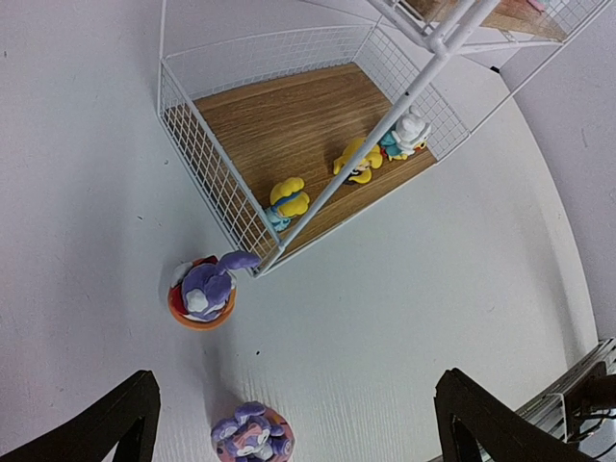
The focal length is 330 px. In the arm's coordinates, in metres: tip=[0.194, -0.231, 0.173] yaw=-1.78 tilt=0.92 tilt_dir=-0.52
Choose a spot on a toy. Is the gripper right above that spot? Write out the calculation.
Toy: at (290, 201)
Spot straight below the gripper: (216, 371)
Offset right in the picture: about 0.039 m
Offset up in the picture: about 0.131 m
Picture right, in the arm's axes = (cos(yaw), sin(yaw)) = (cos(-1.78), sin(-1.78)) = (-0.208, -0.978)
Picture up, in the arm's axes = (-sin(yaw), cos(yaw)) = (0.978, -0.208)
Move = offset right * picture right + offset up * picture up = 0.039 * (-0.208, -0.978) + 0.131 * (0.978, -0.208) = (0.120, -0.065) m
New position = tip + move = (0.194, -0.231) + (0.120, -0.065) = (0.314, -0.296) m
Distance to move = sqrt(0.120^2 + (-0.065)^2) = 0.136 m
Lined up (within 0.02 m)? 0.136 >= 0.02, so no
